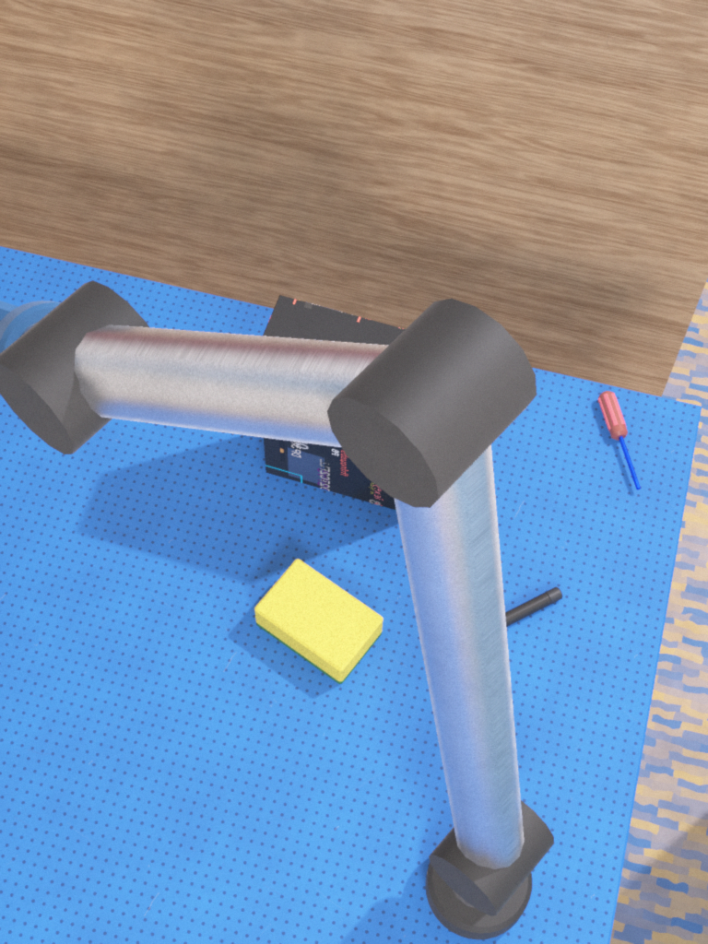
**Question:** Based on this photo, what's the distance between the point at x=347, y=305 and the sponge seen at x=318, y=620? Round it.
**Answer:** Taking depth into account, the point at x=347, y=305 and the sponge seen at x=318, y=620 are 0.8 meters apart.

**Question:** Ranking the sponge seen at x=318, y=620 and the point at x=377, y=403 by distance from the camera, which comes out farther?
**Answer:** When the sponge seen at x=318, y=620 and the point at x=377, y=403 are compared by camera distance, the farther is the sponge seen at x=318, y=620.

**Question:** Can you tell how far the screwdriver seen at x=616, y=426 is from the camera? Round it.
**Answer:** The z-distance from the camera to the screwdriver seen at x=616, y=426 is 1.4 meters.

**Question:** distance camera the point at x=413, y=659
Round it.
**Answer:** The point at x=413, y=659 lies at roughly 1.3 meters from the camera.

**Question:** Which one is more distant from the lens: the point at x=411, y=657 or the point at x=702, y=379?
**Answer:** Checking the point at x=411, y=657 against the point at x=702, y=379, the farther from the camera turns out to be the point at x=702, y=379.

